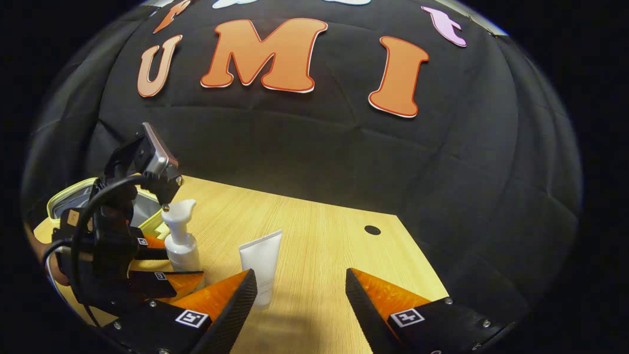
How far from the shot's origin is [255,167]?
1.942 feet

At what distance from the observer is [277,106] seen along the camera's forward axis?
49.6cm

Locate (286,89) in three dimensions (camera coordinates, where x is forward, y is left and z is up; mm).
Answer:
(469, 72, 275)

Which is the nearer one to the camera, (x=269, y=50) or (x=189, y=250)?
(x=189, y=250)

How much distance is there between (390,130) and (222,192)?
57.3cm

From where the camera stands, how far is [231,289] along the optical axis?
0.096 metres

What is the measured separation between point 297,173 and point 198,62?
0.550m

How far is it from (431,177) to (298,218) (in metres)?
0.466

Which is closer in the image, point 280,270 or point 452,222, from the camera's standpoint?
point 280,270

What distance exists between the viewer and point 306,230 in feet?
1.593

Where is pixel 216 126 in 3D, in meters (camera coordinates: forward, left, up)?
(0.528, 0.305, 0.186)

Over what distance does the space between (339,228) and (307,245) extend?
13.0 cm

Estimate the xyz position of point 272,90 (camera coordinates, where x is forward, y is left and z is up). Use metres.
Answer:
(0.473, 0.111, 0.275)

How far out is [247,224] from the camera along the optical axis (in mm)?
458

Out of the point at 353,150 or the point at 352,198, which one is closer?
the point at 353,150

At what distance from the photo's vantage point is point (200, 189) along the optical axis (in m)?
0.565

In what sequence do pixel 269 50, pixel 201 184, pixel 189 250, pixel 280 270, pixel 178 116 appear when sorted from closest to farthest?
pixel 189 250
pixel 280 270
pixel 269 50
pixel 178 116
pixel 201 184

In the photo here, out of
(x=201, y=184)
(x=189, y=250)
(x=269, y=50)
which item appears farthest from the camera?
(x=201, y=184)

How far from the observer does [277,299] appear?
0.255 metres

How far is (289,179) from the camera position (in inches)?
23.88

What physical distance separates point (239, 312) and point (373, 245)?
445 millimetres

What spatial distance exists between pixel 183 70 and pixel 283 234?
682 mm

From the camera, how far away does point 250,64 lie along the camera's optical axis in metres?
0.434
